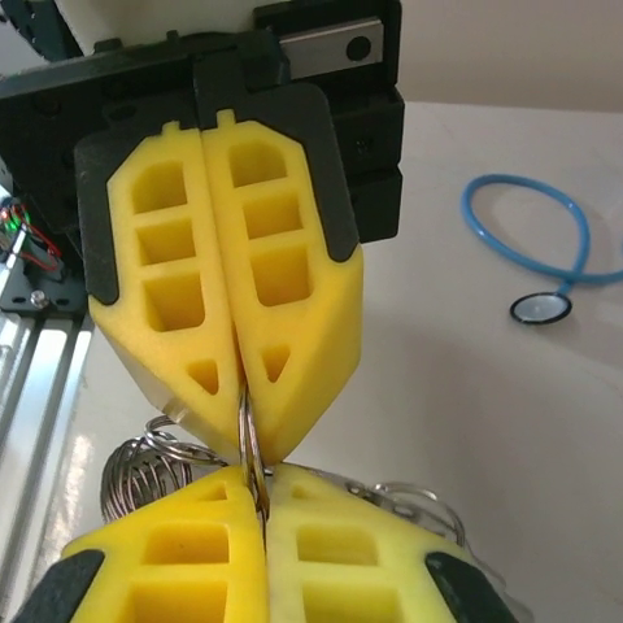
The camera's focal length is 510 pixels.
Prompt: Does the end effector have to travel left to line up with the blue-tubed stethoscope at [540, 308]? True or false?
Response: false

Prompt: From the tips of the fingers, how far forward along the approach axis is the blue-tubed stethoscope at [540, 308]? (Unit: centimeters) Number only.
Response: 30.6

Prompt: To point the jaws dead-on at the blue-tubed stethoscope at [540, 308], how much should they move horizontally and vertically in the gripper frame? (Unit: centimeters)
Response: 22.8 right, then 11.2 down

